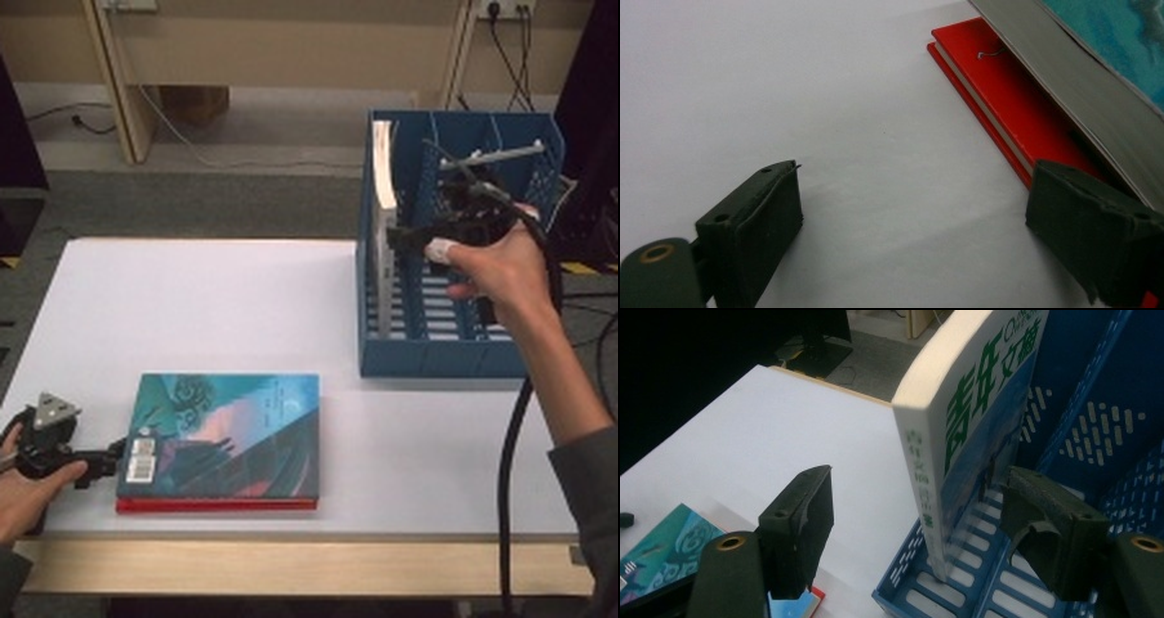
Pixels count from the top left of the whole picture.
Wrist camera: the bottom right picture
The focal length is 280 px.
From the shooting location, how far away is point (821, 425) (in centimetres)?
48.7

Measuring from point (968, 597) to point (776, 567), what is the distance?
290 mm

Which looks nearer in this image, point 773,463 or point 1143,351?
point 1143,351

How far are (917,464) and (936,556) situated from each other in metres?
0.141

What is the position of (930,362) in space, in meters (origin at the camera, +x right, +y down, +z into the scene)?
(0.018, -0.048, 0.132)

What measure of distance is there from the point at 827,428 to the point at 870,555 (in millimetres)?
235

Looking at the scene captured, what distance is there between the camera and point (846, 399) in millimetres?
516

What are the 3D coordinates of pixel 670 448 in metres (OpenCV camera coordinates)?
(-0.397, -0.028, 0.499)

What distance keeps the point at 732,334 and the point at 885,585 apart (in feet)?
4.347

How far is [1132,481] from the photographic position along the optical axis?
272 millimetres

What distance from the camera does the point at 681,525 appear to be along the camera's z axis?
13.89 inches

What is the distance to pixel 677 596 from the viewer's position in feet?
0.197

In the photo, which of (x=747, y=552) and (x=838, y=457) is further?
(x=838, y=457)

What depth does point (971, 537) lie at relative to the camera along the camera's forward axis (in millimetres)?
346

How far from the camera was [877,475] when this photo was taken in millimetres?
417

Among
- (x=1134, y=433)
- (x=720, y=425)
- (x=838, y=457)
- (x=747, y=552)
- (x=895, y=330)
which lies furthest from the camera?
(x=895, y=330)

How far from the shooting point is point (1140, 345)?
22.3 centimetres
